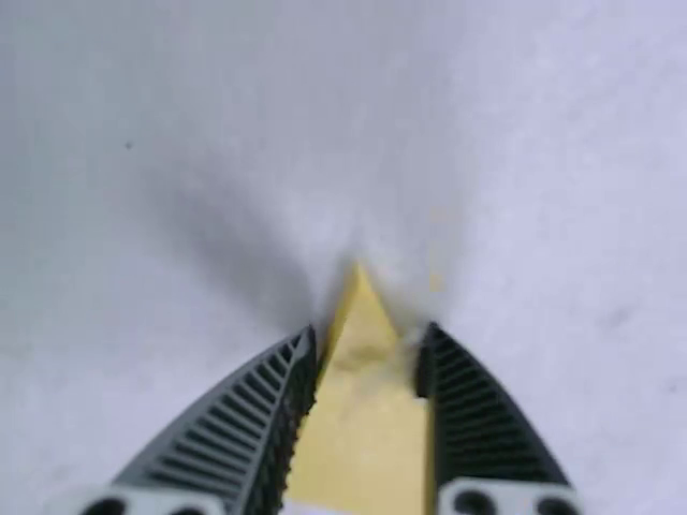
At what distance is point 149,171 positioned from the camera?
11.0cm

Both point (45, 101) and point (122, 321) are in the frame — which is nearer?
point (45, 101)

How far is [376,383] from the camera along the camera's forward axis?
0.430ft

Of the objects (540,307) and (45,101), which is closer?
(45,101)

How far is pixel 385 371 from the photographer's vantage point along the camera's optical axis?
0.130m

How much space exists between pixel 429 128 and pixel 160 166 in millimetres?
60

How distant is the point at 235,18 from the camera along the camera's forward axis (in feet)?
0.317

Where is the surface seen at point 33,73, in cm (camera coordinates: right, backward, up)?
(-6.2, -10.1, 3.7)

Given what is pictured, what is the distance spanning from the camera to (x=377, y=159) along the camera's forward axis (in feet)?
0.360

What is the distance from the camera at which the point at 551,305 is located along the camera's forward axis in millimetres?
126

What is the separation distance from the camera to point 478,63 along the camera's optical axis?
0.333ft

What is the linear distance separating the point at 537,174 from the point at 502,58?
0.027 m

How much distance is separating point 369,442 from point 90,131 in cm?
10.6

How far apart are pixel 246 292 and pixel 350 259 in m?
0.028

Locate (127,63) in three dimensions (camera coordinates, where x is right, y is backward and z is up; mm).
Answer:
(-42, -100, 38)

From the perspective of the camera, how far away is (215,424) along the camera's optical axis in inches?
3.68

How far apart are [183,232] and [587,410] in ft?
0.402

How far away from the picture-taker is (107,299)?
0.123 meters

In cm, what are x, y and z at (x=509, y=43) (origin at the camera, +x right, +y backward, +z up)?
(3.6, -10.0, 4.3)

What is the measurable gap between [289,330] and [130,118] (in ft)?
0.210
